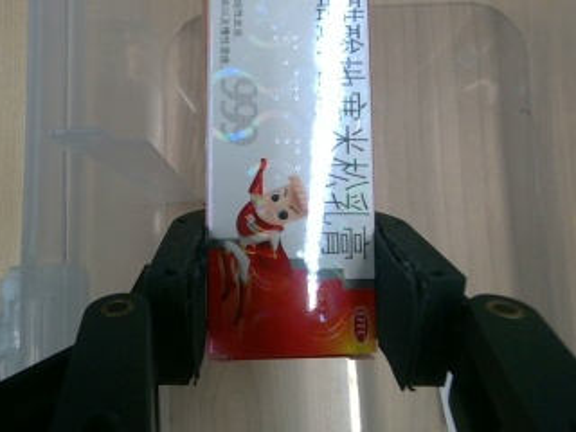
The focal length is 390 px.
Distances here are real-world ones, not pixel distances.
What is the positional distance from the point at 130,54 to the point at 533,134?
19.3 cm

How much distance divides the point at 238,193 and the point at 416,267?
4.2 cm

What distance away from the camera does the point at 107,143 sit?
173mm

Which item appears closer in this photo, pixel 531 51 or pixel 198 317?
pixel 198 317

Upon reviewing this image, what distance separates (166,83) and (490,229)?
0.164 metres

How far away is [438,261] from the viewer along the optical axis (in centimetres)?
8.1

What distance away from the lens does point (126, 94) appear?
0.176 m

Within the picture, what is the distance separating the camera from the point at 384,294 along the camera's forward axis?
0.090m

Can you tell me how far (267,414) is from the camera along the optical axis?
0.171 m

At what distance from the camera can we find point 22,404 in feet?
0.195

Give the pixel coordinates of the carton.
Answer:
(288,180)

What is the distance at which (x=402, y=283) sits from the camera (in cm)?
8.2

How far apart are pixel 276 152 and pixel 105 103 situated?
0.399 feet

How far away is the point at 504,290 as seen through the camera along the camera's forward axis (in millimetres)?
185

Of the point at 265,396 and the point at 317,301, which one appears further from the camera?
the point at 265,396

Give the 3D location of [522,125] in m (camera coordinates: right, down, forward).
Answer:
(0.110, -0.043, 0.194)

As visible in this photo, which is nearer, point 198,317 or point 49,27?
point 198,317

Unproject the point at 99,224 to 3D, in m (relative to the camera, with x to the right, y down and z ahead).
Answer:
(-0.086, 0.004, 0.170)
